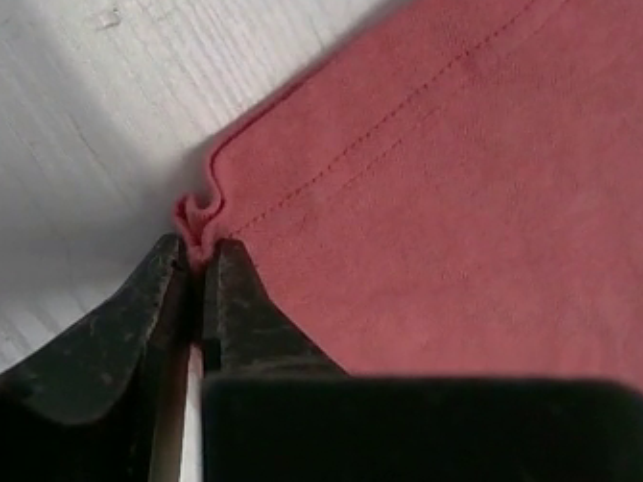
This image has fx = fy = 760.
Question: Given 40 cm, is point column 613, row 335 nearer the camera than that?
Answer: yes

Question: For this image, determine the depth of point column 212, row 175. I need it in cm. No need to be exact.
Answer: About 14 cm from the camera.

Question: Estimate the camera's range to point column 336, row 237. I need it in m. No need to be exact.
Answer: Roughly 0.16 m.

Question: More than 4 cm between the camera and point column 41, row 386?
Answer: yes

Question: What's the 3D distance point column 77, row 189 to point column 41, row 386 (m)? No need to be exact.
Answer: roughly 0.07 m

